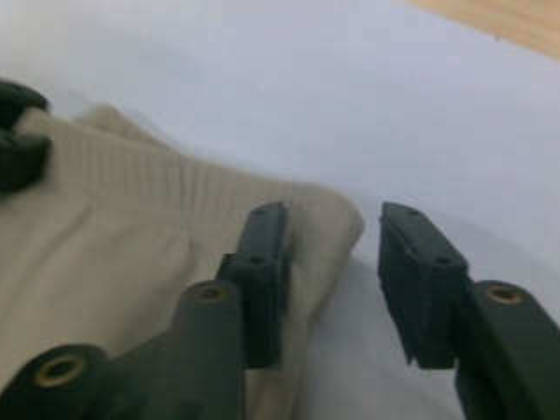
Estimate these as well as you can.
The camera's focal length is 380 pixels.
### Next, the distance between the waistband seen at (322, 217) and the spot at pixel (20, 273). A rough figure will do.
It comes to 4 in.

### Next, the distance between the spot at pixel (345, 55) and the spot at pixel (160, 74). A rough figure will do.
It comes to 3 in.

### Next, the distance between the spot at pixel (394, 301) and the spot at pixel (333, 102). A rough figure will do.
It comes to 4 in.

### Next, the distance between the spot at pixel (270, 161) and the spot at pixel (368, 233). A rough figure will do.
It comes to 2 in.

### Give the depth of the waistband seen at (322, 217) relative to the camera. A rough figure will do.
I'd say 4 in.

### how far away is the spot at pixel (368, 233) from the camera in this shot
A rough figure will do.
Around 4 in.

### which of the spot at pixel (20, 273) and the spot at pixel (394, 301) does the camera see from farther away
Farther: the spot at pixel (20, 273)

